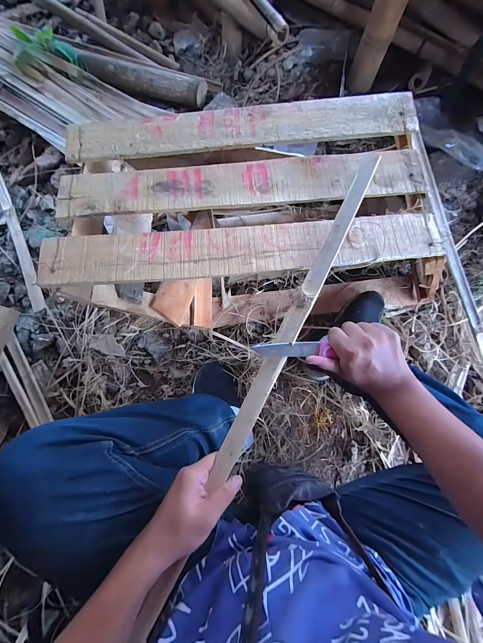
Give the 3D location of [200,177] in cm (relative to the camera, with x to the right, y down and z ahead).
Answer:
(-6.7, -23.8, 45.2)

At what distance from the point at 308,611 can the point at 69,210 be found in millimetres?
585

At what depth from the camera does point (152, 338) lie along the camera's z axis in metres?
0.740

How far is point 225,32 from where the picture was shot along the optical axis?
945 mm

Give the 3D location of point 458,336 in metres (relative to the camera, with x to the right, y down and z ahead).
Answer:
(0.569, 0.038, 0.717)

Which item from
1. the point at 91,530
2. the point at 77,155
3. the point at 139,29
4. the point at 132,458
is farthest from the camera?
the point at 139,29

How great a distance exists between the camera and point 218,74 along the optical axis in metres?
1.016

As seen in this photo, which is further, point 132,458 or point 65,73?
point 65,73

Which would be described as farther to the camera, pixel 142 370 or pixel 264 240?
pixel 142 370

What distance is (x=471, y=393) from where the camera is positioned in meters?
0.682

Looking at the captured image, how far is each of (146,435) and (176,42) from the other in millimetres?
1398

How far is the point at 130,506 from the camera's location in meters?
0.332

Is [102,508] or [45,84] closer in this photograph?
[102,508]

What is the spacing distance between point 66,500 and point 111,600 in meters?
0.105

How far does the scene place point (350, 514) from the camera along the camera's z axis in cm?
44.9

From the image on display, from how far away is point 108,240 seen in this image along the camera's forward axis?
16.17 inches

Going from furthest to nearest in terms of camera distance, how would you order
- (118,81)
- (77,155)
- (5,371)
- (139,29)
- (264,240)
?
1. (139,29)
2. (118,81)
3. (5,371)
4. (77,155)
5. (264,240)

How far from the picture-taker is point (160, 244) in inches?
16.29

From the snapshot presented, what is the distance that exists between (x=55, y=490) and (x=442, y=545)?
1.683 ft

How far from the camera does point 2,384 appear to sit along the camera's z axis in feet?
2.341

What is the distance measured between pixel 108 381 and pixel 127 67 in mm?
1024

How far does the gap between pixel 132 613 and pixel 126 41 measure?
1560mm

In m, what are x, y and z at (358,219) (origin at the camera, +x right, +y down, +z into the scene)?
(0.184, -0.161, 0.431)
